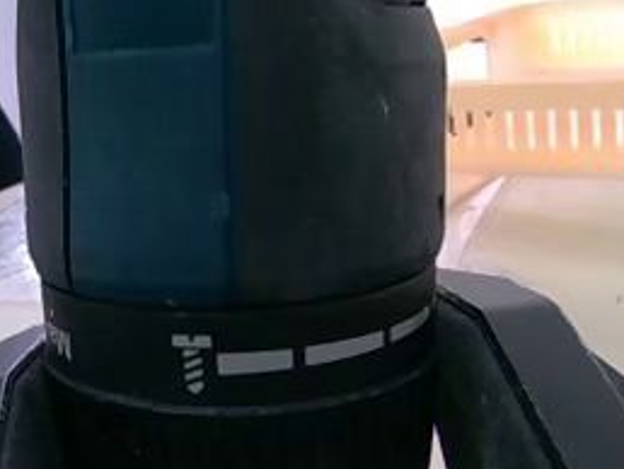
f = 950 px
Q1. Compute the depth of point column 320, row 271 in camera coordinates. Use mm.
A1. It's roughly 77 millimeters from the lens.

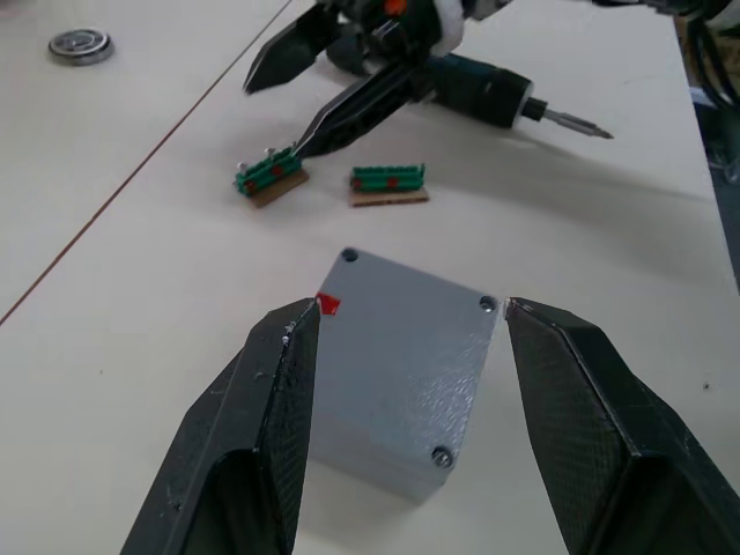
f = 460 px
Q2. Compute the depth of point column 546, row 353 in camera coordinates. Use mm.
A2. It's roughly 79 millimeters from the lens.

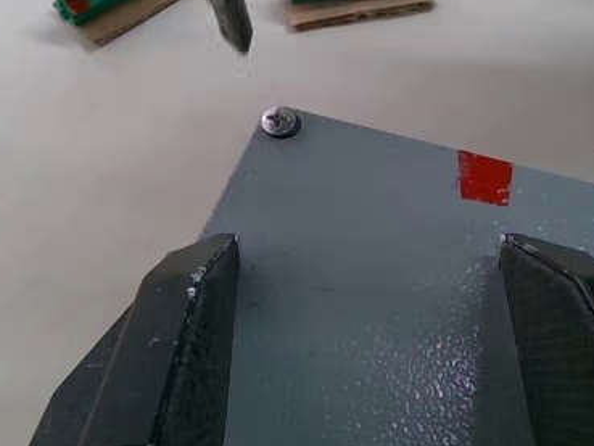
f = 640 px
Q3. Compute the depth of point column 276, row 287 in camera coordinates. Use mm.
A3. It's roughly 99 millimeters from the lens.

